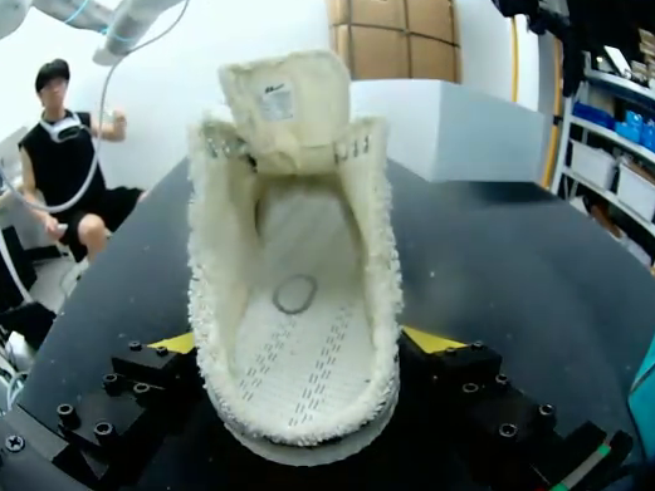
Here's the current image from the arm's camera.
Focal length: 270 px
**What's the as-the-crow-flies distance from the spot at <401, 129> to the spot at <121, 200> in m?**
~1.225 meters

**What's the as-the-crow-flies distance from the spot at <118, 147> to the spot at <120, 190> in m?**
~0.450 meters

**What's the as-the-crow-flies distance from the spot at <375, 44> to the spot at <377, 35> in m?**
~0.061 meters

